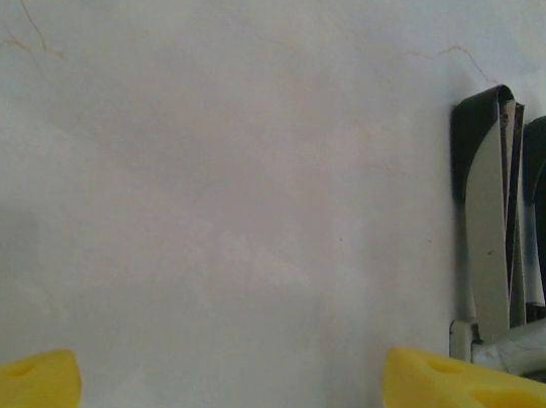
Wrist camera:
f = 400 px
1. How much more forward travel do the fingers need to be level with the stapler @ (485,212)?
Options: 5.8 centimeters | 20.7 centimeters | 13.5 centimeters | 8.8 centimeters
13.5 centimeters
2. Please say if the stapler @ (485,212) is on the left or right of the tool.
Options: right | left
right
